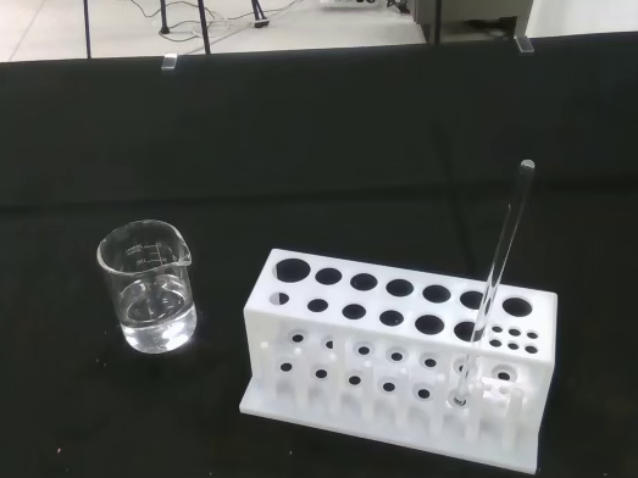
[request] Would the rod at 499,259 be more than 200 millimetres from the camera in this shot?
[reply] yes
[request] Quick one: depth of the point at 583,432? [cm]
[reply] 57.4
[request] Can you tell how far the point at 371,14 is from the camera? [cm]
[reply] 284.7
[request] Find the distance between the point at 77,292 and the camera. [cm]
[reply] 70.9
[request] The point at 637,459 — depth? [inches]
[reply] 21.8
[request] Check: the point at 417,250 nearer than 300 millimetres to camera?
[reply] no
